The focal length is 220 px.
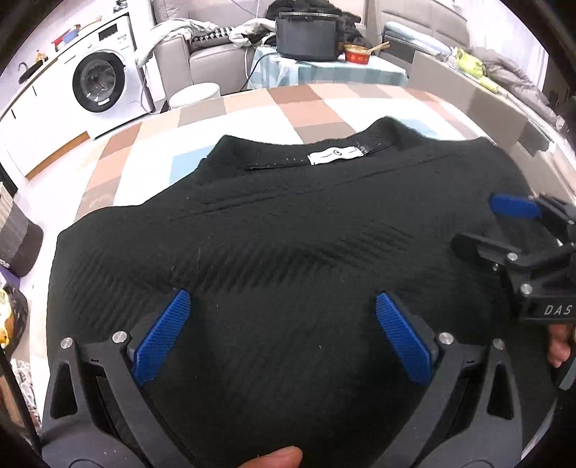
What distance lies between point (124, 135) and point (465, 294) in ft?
1.47

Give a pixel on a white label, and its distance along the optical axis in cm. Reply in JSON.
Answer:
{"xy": [335, 157], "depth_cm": 19.5}

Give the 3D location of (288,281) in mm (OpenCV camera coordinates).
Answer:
(4, 30, 121)

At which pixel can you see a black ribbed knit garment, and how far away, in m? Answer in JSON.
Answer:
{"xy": [288, 234], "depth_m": 0.133}

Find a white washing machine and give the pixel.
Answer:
(99, 81)

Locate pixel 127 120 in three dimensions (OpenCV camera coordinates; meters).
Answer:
(-1.167, -0.811, 1.260)

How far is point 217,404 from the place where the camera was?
8.0 cm

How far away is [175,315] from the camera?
0.306 ft

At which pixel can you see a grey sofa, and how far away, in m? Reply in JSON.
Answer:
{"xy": [202, 54], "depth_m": 0.988}

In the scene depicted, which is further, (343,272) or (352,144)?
(352,144)

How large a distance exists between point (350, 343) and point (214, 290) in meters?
0.08

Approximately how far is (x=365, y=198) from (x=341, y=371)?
115 mm

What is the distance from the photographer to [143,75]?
1055mm

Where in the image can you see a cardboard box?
(479,104)

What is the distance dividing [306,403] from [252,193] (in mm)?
136

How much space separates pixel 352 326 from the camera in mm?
104

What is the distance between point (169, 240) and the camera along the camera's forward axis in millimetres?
132

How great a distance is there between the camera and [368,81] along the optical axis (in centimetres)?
75.2

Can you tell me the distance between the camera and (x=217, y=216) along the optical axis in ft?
0.47

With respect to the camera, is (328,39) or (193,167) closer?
(193,167)

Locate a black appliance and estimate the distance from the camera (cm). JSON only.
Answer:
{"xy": [306, 36], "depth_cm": 61.5}

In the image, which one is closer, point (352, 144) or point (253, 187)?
point (253, 187)

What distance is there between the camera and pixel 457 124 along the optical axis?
0.27m
